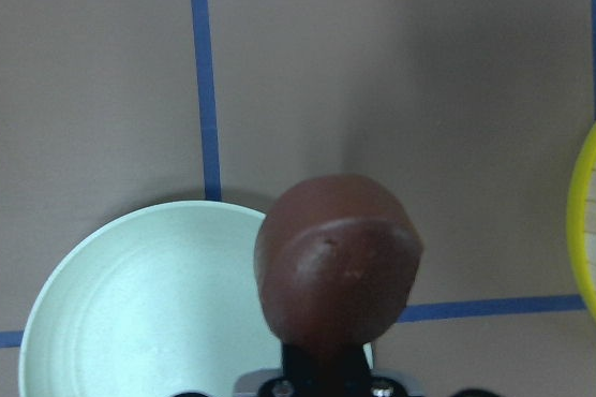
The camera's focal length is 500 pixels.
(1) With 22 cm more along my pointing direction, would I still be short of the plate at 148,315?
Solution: no
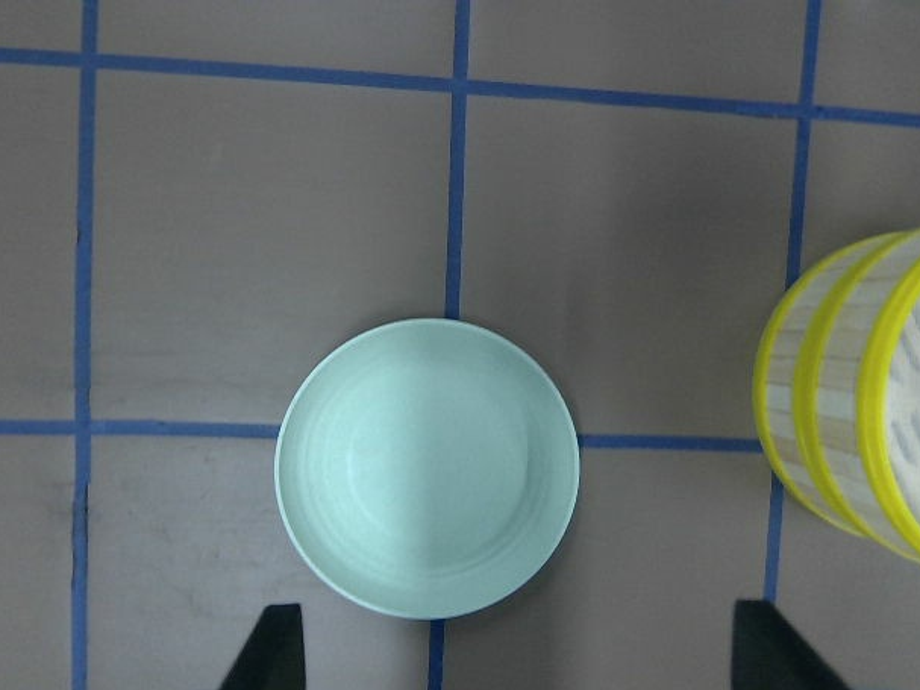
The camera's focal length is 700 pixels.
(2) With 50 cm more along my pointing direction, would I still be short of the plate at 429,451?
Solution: no
